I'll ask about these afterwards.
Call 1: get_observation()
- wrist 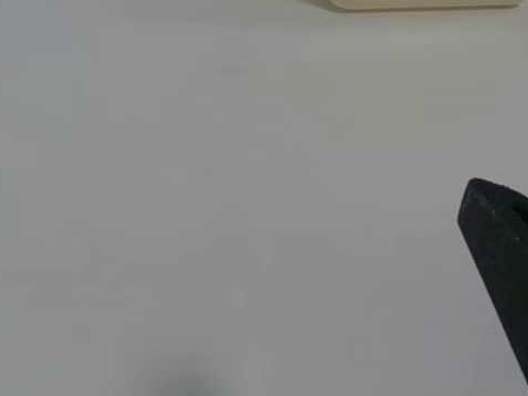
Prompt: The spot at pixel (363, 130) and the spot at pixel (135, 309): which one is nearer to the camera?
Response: The spot at pixel (135, 309).

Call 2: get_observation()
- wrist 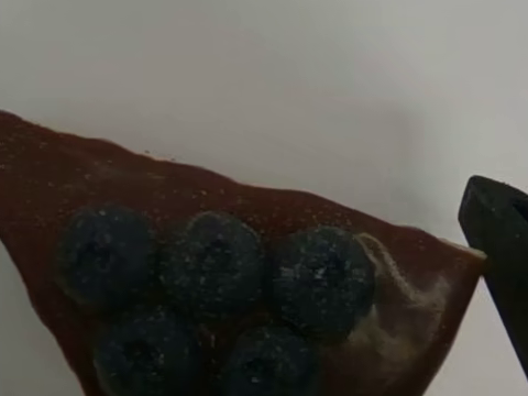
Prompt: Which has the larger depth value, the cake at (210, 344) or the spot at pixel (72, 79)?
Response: The spot at pixel (72, 79).

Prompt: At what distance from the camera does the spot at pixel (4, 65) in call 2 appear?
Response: 6.2 in.

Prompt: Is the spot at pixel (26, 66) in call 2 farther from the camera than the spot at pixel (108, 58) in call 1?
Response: No.

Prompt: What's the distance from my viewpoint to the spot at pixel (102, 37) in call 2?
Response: 6.3 in.

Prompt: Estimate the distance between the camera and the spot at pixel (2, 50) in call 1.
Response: 12.7 in.

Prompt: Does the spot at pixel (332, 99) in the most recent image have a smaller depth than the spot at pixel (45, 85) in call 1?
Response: Yes.

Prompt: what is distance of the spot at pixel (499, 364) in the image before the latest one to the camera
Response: 9.0 in.

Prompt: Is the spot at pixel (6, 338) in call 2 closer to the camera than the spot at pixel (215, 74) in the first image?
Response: Yes.

